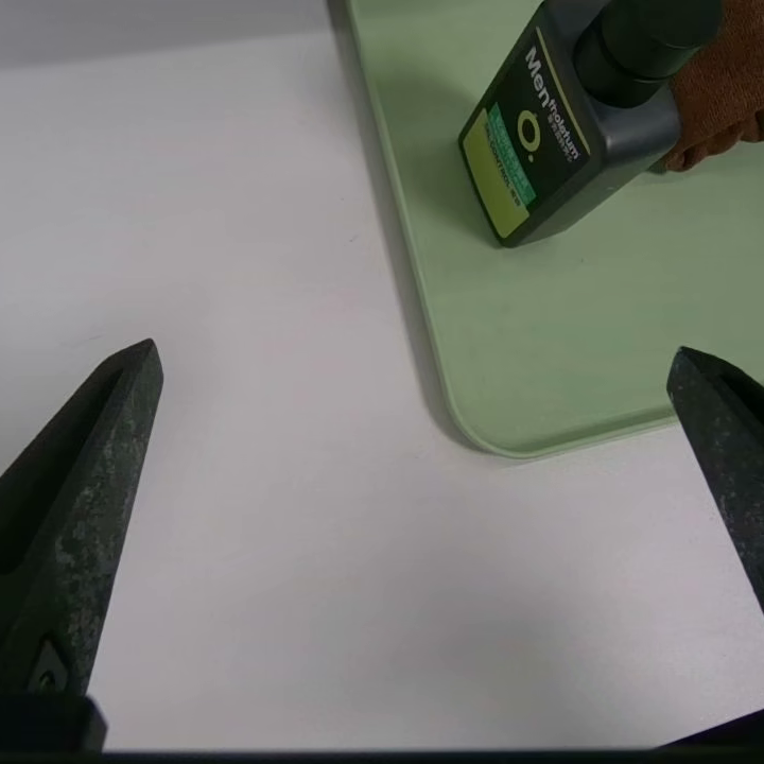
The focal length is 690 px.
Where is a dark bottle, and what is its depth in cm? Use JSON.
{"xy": [570, 128], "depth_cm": 24.2}
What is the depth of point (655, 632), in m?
0.316
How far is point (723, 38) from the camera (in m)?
0.304
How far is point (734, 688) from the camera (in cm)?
31.9
